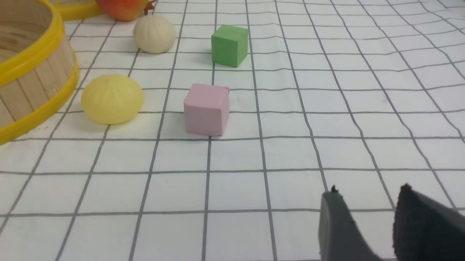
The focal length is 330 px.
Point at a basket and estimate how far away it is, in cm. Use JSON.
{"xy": [39, 71], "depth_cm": 29.7}
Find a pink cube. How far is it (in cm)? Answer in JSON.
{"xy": [207, 99], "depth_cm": 29.1}
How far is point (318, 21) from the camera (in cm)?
48.7
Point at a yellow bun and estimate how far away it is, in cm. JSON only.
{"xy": [112, 99], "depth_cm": 29.3}
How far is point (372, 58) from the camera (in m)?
0.41
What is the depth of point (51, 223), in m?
0.24
